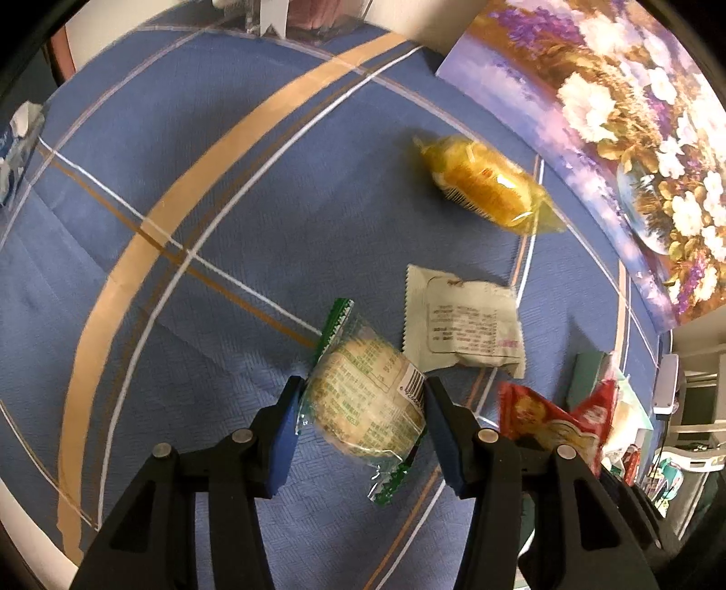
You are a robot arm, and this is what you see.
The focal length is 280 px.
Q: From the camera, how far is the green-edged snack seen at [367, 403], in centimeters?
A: 10.0 cm.
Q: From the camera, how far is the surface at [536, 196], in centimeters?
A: 15.2 cm.
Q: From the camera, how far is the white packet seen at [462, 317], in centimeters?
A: 15.1 cm.
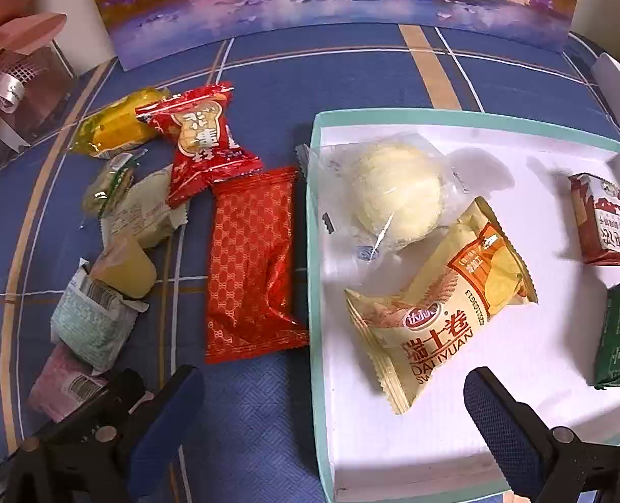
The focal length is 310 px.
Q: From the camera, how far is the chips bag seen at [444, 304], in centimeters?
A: 12.1 cm.
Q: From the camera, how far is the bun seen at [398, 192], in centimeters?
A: 15.1 cm.
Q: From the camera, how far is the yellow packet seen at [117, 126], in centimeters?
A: 21.1 cm.
